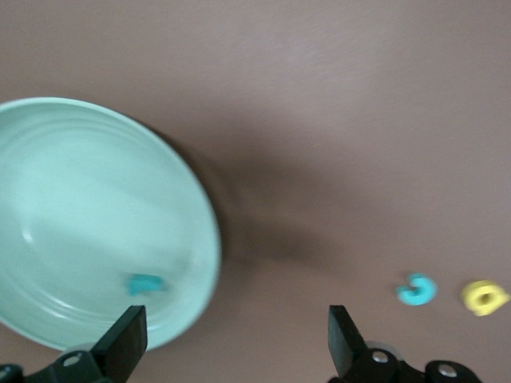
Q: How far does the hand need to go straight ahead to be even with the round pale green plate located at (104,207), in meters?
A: Looks like 0.072m.
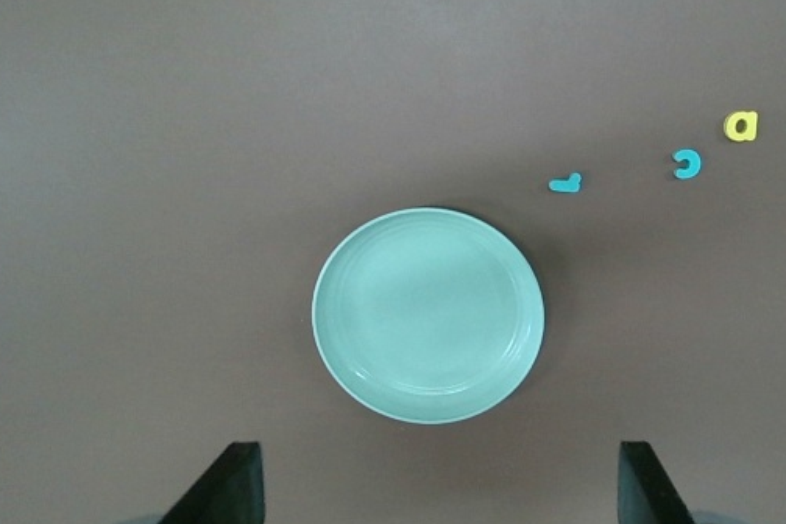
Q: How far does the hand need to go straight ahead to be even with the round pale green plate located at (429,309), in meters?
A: Looks like 0.370m.
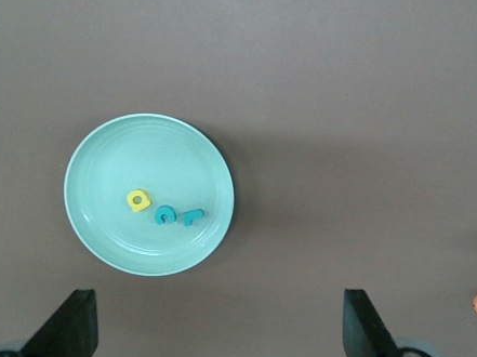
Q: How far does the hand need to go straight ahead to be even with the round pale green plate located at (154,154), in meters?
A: Looks like 0.339m.
